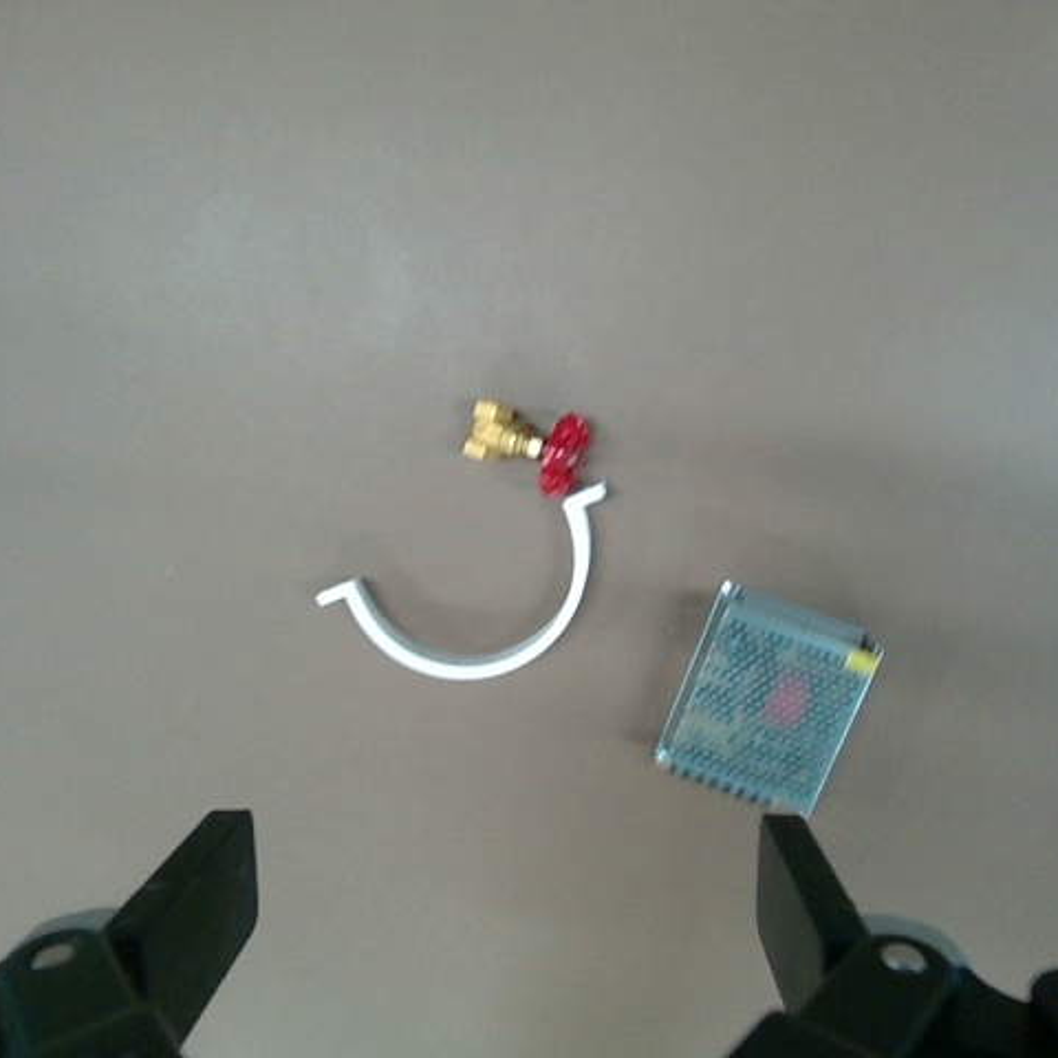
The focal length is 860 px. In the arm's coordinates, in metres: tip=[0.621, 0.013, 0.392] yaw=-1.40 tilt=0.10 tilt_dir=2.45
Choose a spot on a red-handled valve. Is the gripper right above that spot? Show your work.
Red-handled valve: pixel (527, 441)
Where the gripper would land: (588, 546)
Offset right in the image ≈ -0.035 m
Offset up in the image ≈ 0.067 m
Image right, in the arm's axes = (cos(yaw), sin(yaw)) = (cos(-1.40), sin(-1.40)) = (0.170, -0.985)
Image up, in the arm's axes = (-sin(yaw), cos(yaw)) = (0.985, 0.170)
Move = offset right · image right + offset up · image up = -0.035 · (0.170, -0.985) + 0.067 · (0.985, 0.170) = (0.060, 0.046) m
Target = tip + move = (0.621, 0.013) + (0.060, 0.046) = (0.681, 0.059) m
Distance to move = √(0.060² + 0.046²) = 0.076 m
Lined up (within 0.02 m)? 0.076 ≥ 0.02, so no
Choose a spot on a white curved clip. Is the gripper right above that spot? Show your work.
White curved clip: pixel (463, 668)
Where the gripper would land: (588, 546)
Offset right in the image ≈ -0.083 m
Offset up in the image ≈ -0.079 m
Image right, in the arm's axes = (cos(yaw), sin(yaw)) = (cos(-1.40), sin(-1.40)) = (0.170, -0.985)
Image up, in the arm's axes = (-sin(yaw), cos(yaw)) = (0.985, 0.170)
Move = offset right · image right + offset up · image up = -0.083 · (0.170, -0.985) + (-0.079) · (0.985, 0.170) = (-0.092, 0.068) m
Target = tip + move = (0.621, 0.013) + (-0.092, 0.068) = (0.529, 0.081) m
Distance to move = √((-0.092)² + 0.068²) = 0.114 m
Lined up (within 0.02 m)? 0.114 ≥ 0.02, so no
